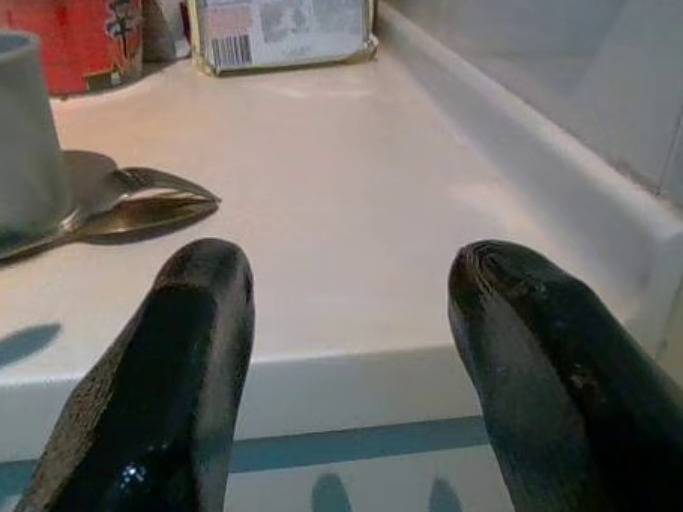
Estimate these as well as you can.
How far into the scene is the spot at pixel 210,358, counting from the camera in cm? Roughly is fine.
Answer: 7 cm.
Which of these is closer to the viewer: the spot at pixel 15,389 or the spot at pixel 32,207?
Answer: The spot at pixel 15,389.
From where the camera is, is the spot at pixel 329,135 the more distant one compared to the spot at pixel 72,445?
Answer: Yes.
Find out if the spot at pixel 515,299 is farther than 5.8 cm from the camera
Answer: Yes.
